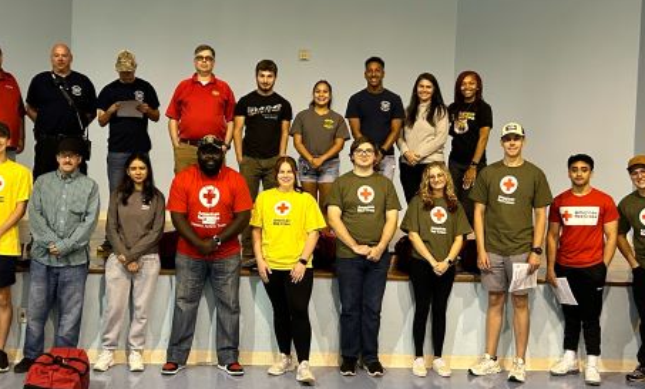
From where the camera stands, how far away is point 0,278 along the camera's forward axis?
516cm

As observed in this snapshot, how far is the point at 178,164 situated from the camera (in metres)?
6.13

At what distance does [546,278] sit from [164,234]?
2659mm

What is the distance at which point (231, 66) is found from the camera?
9943 millimetres

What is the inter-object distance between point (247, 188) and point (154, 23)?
5.07 meters

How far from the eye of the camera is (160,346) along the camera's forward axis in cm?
565

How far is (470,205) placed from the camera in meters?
6.01

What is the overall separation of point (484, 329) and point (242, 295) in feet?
5.64

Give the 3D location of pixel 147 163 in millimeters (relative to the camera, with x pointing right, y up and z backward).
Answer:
(-1135, 203, -5286)

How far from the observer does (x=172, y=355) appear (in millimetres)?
5421

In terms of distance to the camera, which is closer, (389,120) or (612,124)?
(389,120)

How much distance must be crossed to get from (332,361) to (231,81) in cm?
503

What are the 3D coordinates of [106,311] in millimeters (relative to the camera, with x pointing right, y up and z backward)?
(-1432, -773, -5379)

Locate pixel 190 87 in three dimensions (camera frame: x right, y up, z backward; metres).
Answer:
(-1.00, 0.80, -6.16)

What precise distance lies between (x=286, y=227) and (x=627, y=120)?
4.87 metres

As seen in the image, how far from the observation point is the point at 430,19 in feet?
33.4

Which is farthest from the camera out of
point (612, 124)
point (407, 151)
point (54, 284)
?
point (612, 124)

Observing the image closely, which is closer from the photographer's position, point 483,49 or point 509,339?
point 509,339

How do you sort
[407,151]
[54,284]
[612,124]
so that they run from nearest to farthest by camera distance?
[54,284] → [407,151] → [612,124]

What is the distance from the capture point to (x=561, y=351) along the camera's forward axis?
595cm

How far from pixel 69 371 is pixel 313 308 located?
184 centimetres

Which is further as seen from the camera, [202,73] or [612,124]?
[612,124]

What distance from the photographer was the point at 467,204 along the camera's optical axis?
6160 millimetres
